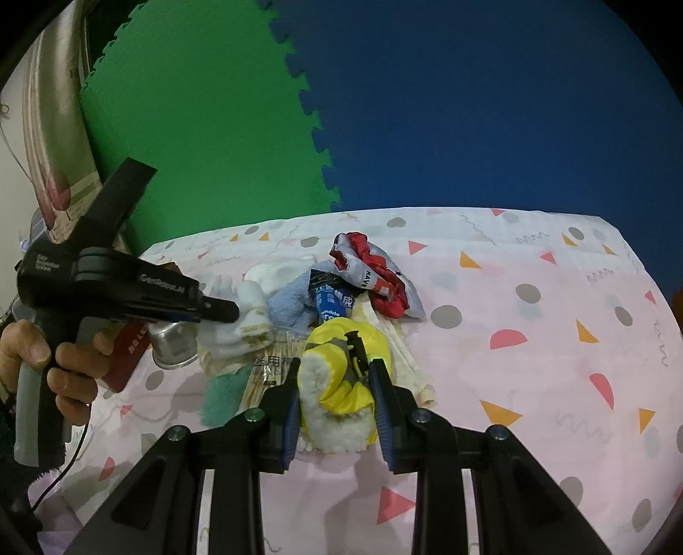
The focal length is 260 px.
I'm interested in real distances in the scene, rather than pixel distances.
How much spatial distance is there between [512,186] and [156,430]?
23.23 inches

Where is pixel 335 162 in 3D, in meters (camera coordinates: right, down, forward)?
(-0.001, -0.234, 0.420)

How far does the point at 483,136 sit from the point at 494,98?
71mm

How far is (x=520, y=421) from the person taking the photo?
0.14m

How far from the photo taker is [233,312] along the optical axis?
0.20 metres

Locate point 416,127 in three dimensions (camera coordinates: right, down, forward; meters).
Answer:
(0.125, -0.261, 0.333)

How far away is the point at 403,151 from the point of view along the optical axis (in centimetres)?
36.9

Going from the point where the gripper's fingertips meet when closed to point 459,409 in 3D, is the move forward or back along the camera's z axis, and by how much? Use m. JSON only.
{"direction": "forward", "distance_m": 0.038}

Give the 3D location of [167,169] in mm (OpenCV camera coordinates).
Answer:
(-435, -322, 515)

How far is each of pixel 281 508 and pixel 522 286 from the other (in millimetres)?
308

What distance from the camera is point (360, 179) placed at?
0.43m

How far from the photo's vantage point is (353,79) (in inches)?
12.00

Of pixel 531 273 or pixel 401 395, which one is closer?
pixel 401 395

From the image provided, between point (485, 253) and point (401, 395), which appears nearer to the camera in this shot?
point (401, 395)

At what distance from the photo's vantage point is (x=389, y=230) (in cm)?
37.6

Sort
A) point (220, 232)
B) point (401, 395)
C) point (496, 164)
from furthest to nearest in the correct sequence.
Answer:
point (220, 232) → point (496, 164) → point (401, 395)

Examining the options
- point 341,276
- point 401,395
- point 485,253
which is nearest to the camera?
point 401,395

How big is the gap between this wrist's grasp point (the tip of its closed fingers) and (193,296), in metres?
0.09

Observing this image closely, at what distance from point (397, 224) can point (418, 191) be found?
84mm

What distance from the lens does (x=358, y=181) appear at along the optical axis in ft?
1.41

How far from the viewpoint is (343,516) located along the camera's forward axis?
12.6 cm

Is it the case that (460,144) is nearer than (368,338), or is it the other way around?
(368,338)

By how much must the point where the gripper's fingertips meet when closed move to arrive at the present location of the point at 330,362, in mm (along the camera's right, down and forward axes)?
(-3, -10, -29)

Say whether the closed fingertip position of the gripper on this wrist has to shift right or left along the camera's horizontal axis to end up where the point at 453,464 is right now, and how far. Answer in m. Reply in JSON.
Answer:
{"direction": "right", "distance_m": 0.030}

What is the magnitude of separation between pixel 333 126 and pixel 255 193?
216 mm

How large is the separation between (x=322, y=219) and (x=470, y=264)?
27.1 cm

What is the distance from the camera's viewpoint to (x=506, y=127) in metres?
0.28
